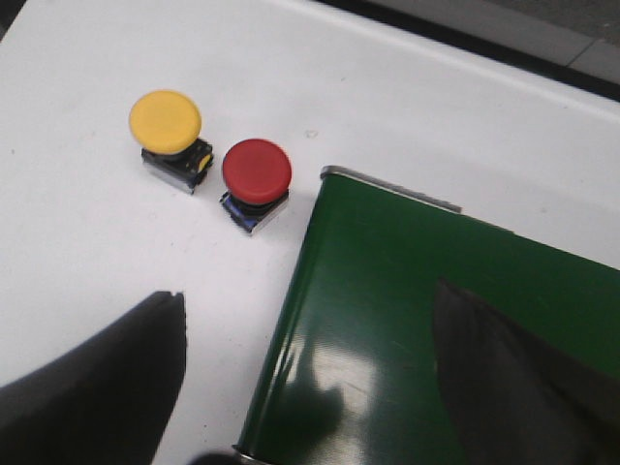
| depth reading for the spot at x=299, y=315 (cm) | 24.6 |
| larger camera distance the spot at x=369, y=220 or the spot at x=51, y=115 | spot at x=51, y=115 |
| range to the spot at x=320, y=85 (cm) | 36.5 |
